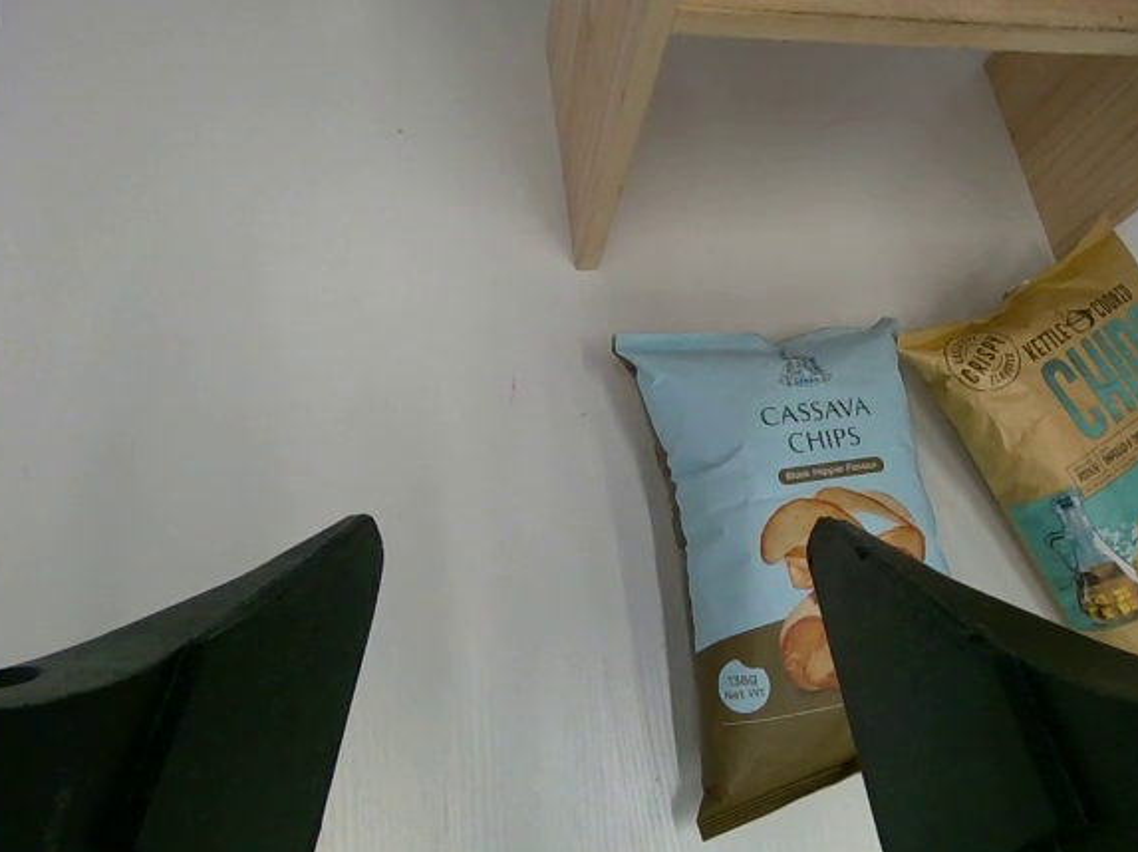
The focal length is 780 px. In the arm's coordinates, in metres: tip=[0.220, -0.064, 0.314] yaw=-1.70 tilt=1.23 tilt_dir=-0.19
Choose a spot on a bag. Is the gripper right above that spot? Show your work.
Bag: pixel (787, 437)
Going straight down, the gripper lands at: (509, 662)
Error right in the image: about 0.138 m
Error up in the image: about 0.114 m
Image right, in the arm's axes = (cos(yaw), sin(yaw)) = (cos(-1.70), sin(-1.70)) = (-0.129, -0.992)
Image up, in the arm's axes = (-sin(yaw), cos(yaw)) = (0.992, -0.129)
Move = error right * image right + error up * image up = 0.138 * (-0.129, -0.992) + 0.114 * (0.992, -0.129) = (0.095, -0.152) m
Target = tip + move = (0.220, -0.064) + (0.095, -0.152) = (0.315, -0.216) m
Length of the move = sqrt(0.095^2 + (-0.152)^2) = 0.179 m
Lined up (within 0.02 m)? 0.179 >= 0.02, so no
